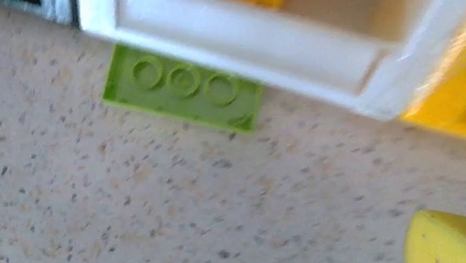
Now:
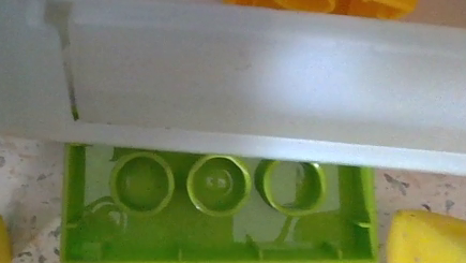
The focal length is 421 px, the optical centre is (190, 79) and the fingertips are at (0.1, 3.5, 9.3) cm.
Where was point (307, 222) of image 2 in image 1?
[226, 111]
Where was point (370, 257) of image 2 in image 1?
[250, 130]
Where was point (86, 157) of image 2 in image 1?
[122, 56]
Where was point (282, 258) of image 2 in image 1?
[207, 123]
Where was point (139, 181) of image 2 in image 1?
[145, 74]
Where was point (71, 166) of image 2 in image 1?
[114, 57]
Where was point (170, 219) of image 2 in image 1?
[156, 94]
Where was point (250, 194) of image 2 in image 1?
[200, 92]
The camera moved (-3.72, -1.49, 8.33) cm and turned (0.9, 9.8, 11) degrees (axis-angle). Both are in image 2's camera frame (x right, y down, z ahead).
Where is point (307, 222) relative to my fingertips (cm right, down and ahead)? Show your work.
In image 1: (226, 111)
Lens distortion: small
Without the rotation = (226, 111) rotated by (-0.9, -9.8, -11) degrees = (160, 117)
Disparity in x = 160 − 307 = -147 px
Pixels from centre = 160 − 190 = -30 px
Depth = (focal length × move right − pixels from centre × move ahead) ÷ disparity = (421 × (-3.72) − (-30) × 8.33) ÷ (-147) = (-1566.12 − (-249.9)) ÷ (-147) = -1316.22 ÷ (-147) = 9.0 cm
Right of the camera = (x − centre x) × depth ÷ focal length = (307 − 190) × 9.0 ÷ 421 = 2.5 cm
Down from the camera = (y − centre y) × depth ÷ focal length = (222 − 79) × 9.0 ÷ 421 = 3.1 cm
From the fingertips = (right, down, depth) − fingertips = (2.5, 3.1, 9.0) − (0.1, 3.5, 9.3) = (2.4, -0.4, -0.3) cm
If I closed now, would that point be between the fingertips? maybe
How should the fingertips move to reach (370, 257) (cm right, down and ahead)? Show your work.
In image 1: (250, 130)
Lens distortion: small
Without the rotation = (250, 130) rotated by (-0.9, -9.8, -11) degrees = (187, 131)
Disparity in x = 187 − 370 = -183 px
Pixels from centre = 187 − 190 = -3 px
Depth = (focal length × move right − pixels from centre × move ahead) ÷ disparity = (421 × (-3.72) − (-3) × 8.33) ÷ (-183) = (-1566.12 − (-24.99)) ÷ (-183) = -1541.13 ÷ (-183) = 8.4 cm
Right of the camera = (x − centre x) × depth ÷ focal length = (370 − 190) × 8.4 ÷ 421 = 3.6 cm
Down from the camera = (y − centre y) × depth ÷ focal length = (257 − 79) × 8.4 ÷ 421 = 3.6 cm
From the fingertips = (right, down, depth) − fingertips = (3.6, 3.6, 8.4) − (0.1, 3.5, 9.3) = (3.5, 0.1, -0.9) cm
If I closed now, would that point be between the fingertips? maybe
